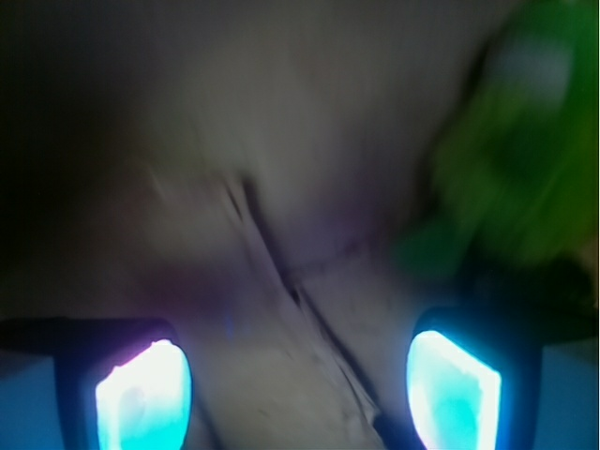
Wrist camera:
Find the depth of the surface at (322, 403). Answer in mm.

108 mm

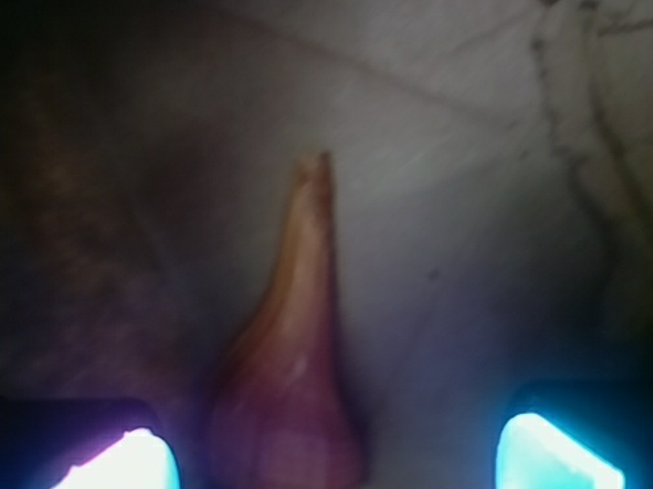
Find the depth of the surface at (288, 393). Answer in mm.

88 mm

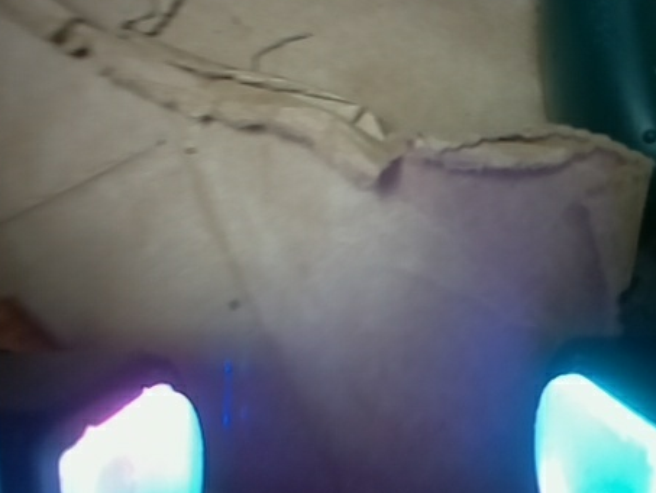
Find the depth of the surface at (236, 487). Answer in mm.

82 mm

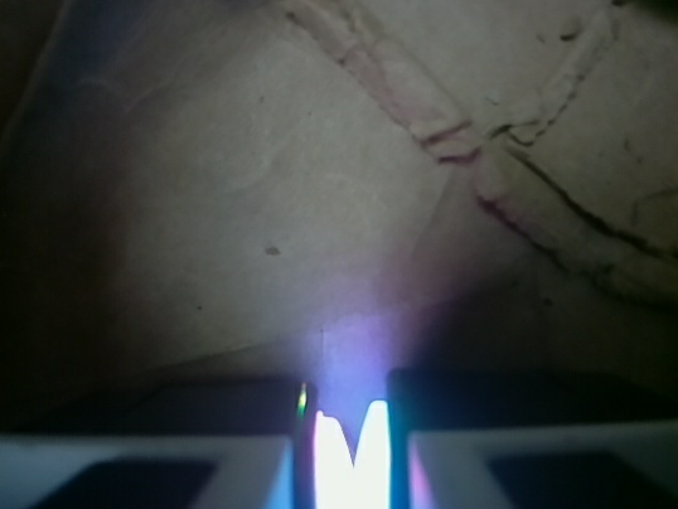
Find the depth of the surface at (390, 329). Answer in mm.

64 mm

